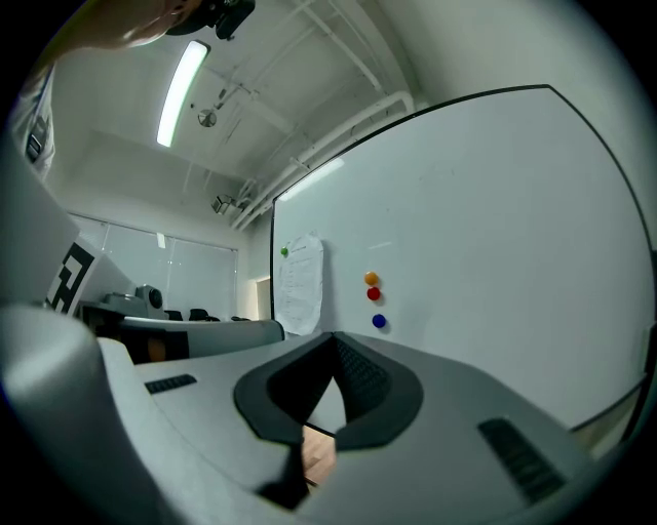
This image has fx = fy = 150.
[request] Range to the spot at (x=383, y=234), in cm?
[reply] 34cm
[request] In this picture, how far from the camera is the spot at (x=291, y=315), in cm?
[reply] 45cm
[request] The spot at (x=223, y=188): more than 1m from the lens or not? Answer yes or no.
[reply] yes
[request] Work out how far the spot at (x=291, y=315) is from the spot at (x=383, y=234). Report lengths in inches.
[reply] 14in
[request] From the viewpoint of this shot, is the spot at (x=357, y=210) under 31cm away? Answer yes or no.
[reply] no
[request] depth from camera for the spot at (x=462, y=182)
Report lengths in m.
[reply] 0.25m
